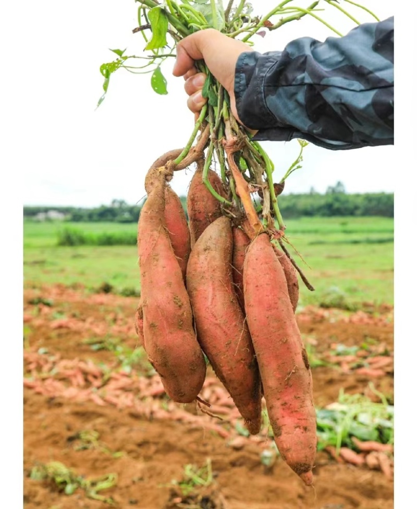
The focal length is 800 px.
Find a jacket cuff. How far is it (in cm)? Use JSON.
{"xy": [253, 89], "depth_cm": 88.4}
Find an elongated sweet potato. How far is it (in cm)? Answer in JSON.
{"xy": [281, 356], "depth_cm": 91.7}
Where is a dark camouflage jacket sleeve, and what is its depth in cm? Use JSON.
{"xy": [322, 89], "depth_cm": 84.9}
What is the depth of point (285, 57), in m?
0.874
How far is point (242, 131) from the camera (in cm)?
93.6
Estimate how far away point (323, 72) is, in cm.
84.7
